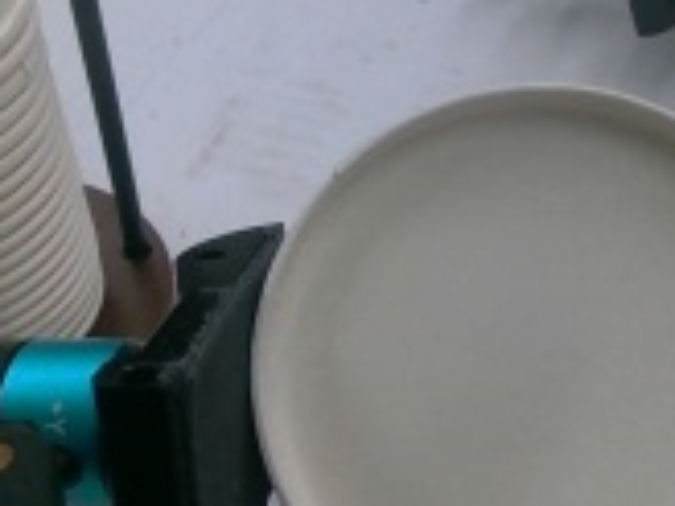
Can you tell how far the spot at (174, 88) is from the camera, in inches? about 14 in
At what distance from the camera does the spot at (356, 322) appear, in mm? about 92 mm
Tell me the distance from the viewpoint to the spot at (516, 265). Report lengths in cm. about 9 cm
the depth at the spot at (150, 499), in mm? about 78 mm
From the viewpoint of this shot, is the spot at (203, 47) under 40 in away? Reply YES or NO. YES
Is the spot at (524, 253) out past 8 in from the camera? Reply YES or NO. NO
